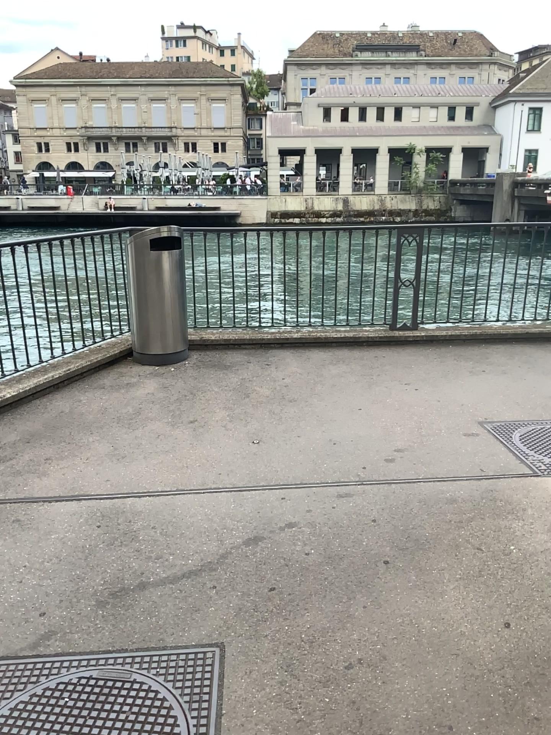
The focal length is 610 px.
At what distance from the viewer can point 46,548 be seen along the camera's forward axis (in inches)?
105

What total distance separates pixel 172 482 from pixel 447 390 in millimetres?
2257

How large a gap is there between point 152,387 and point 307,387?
1.20 metres

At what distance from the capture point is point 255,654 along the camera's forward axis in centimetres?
206

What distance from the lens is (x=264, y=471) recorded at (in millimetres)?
3342

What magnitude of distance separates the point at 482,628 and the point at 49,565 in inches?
68.2

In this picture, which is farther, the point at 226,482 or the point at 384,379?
the point at 384,379

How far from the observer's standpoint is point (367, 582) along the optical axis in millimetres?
2385

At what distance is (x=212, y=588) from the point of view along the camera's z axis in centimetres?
240

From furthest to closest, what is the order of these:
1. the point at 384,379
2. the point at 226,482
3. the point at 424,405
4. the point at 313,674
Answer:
the point at 384,379 > the point at 424,405 > the point at 226,482 > the point at 313,674

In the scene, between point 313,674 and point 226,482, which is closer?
point 313,674

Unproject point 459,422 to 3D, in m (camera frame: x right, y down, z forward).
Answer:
(1.19, 0.40, 3.92)

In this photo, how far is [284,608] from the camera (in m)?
2.26

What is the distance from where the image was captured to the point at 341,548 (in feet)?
8.55

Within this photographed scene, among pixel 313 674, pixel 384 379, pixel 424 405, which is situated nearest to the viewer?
pixel 313 674

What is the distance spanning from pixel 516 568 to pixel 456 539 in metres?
0.28

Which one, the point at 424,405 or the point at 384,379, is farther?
the point at 384,379

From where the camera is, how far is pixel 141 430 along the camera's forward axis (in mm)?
3904

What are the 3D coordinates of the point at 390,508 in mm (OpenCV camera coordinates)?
(555, 712, 2912)

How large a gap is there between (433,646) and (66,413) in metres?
2.96

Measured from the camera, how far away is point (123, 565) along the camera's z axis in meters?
2.55

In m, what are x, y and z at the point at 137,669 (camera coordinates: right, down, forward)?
(-0.46, 1.03, 2.03)

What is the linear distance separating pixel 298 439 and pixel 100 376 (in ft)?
6.60
